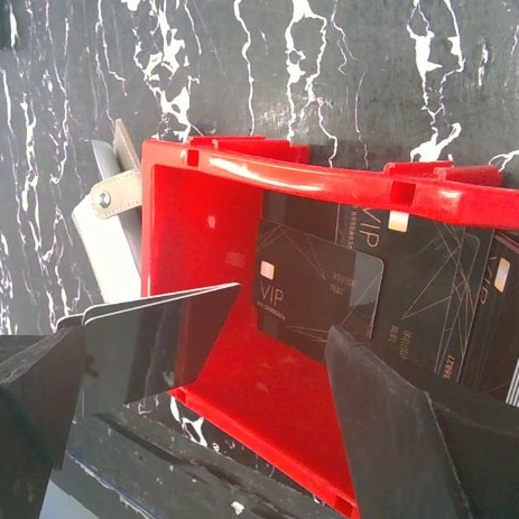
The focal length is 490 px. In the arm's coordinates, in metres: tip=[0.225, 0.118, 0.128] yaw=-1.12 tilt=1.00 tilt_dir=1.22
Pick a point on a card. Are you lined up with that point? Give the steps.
Card: pixel (317, 280)
Where the gripper would land if lowered straight down: (373, 281)
Gap right in the picture ~ -0.031 m
Gap up in the picture ~ -0.005 m
Picture right, in the arm's axes = (cos(yaw), sin(yaw)) = (cos(-1.12), sin(-1.12)) = (0.436, -0.900)
Picture up, in the arm's axes = (-sin(yaw), cos(yaw)) = (0.900, 0.436)
Move = gap right * picture right + gap up * picture up = -0.031 * (0.436, -0.900) + (-0.005) * (0.900, 0.436) = (-0.018, 0.026) m
Goal = tip + move = (0.225, 0.118) + (-0.018, 0.026) = (0.207, 0.144) m
Distance to move = sqrt((-0.018)**2 + 0.026**2) = 0.032 m
Lined up (within 0.02 m)? 0.032 >= 0.02, so no
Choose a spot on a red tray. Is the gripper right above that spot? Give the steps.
Red tray: pixel (258, 392)
Where the gripper would land if lowered straight down: (373, 281)
Gap right in the picture ~ -0.034 m
Gap up in the picture ~ -0.052 m
Picture right, in the arm's axes = (cos(yaw), sin(yaw)) = (cos(-1.12), sin(-1.12)) = (0.436, -0.900)
Picture up, in the arm's axes = (-sin(yaw), cos(yaw)) = (0.900, 0.436)
Move = gap right * picture right + gap up * picture up = -0.034 * (0.436, -0.900) + (-0.052) * (0.900, 0.436) = (-0.062, 0.008) m
Goal = tip + move = (0.225, 0.118) + (-0.062, 0.008) = (0.163, 0.126) m
Distance to move = sqrt((-0.062)**2 + 0.008**2) = 0.063 m
Lined up (within 0.02 m)? 0.063 >= 0.02, so no
